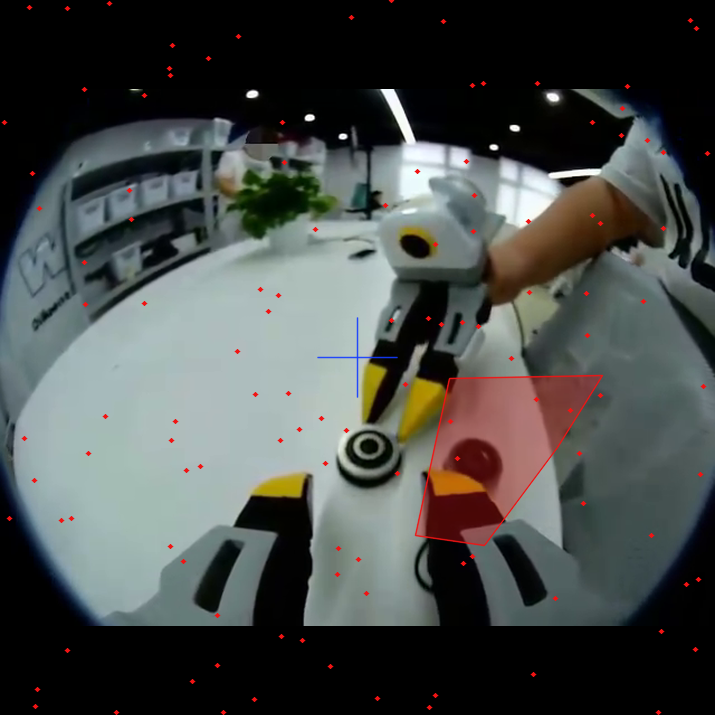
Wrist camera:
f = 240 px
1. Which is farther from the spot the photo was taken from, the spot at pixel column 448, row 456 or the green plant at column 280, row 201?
The green plant at column 280, row 201.
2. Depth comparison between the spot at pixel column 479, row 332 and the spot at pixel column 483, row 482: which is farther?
The spot at pixel column 479, row 332.
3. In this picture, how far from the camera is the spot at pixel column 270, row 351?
About 262 millimeters.
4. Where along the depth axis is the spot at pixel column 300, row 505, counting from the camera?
About 78 millimeters.
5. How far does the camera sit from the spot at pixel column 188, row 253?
About 1634 millimeters.
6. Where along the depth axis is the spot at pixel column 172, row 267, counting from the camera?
About 1695 millimeters.
